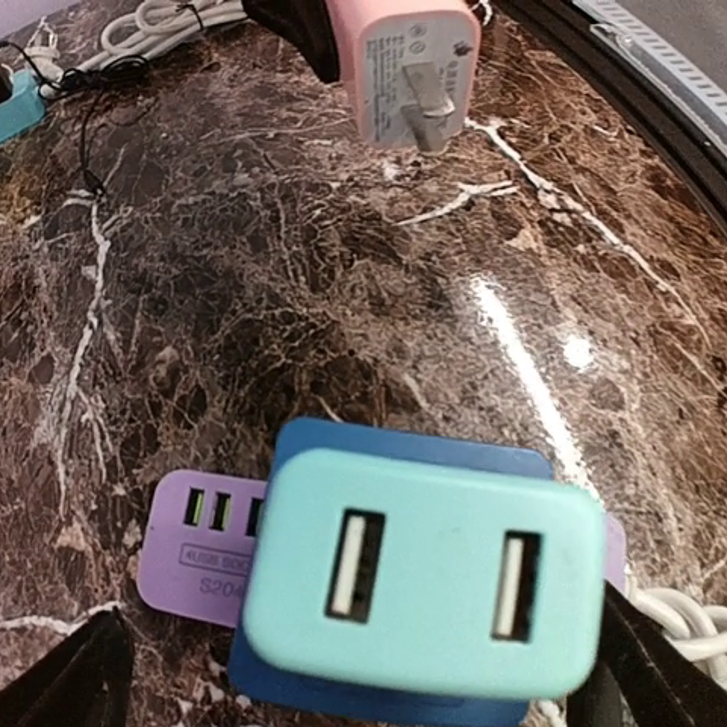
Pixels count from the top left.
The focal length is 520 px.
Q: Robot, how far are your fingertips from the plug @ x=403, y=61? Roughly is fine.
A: Approximately 5 inches
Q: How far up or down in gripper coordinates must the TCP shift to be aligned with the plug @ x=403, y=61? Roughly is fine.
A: Up by 4 inches
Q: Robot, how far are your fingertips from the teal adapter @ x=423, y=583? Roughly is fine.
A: Approximately 2 inches
